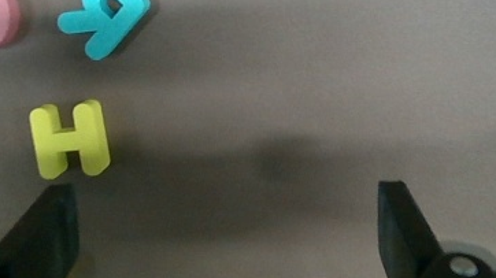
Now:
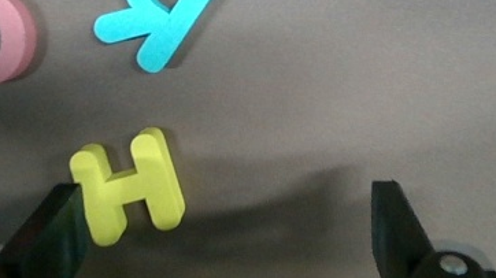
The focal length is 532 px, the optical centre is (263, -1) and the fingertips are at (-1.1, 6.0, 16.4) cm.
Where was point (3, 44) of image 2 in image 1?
out of view
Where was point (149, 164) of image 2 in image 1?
[85, 126]
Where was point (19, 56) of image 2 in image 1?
[4, 33]
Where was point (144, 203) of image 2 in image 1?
[78, 153]
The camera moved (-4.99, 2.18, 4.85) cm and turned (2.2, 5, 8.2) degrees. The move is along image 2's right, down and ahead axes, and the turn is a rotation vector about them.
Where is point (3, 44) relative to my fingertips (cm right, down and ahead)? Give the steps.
In image 1: out of view, so can't triangulate
Depth ~ 16.4 cm
Right of the camera = (x - centre x) * depth / focal length = (3 - 263) * 16.4 / 532 = -8.0 cm
Down from the camera = (y - centre y) * depth / focal length = (44 - (-1)) * 16.4 / 532 = 1.4 cm
Offset = (right, down, depth) - fingertips = (-8.0, 1.4, 16.4) - (-1.1, 6.0, 16.4) = (-6.9, -4.6, 0.0) cm
Would closing now pinch that exact spot? no
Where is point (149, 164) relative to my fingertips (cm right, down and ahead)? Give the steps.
In image 1: (85, 126)
Lens distortion: small
With the camera's turn undone = (85, 126) rotated by (-2.2, -5, -8.2) degrees = (52, 181)
Parallax in x = 52 - 149 = -97 px
Pixels from centre = 52 - 263 = -211 px
Depth = (focal length * move right - pixels from centre * move ahead) / parallax = (532 * (-4.99) - (-211) * 4.85) / (-97) = (-2654.68 - (-1023.35)) / (-97) = -1631.33 / (-97) = 16.8 cm
Right of the camera = (x - centre x) * depth / focal length = (149 - 263) * 16.8 / 532 = -3.6 cm
Down from the camera = (y - centre y) * depth / focal length = (164 - (-1)) * 16.8 / 532 = 5.2 cm
Offset = (right, down, depth) - fingertips = (-3.6, 5.2, 16.8) - (-1.1, 6.0, 16.4) = (-2.5, -0.8, 0.4) cm
Would closing now pinch that exact spot? maybe
